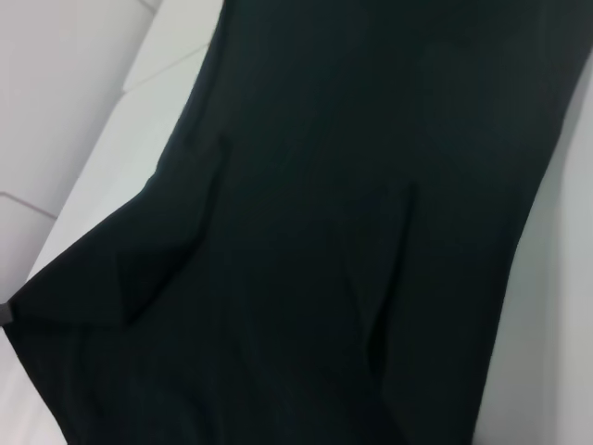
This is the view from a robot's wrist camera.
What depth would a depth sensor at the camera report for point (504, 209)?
27.1cm
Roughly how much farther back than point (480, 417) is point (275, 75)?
26.8cm
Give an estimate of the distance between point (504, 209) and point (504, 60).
9.4cm
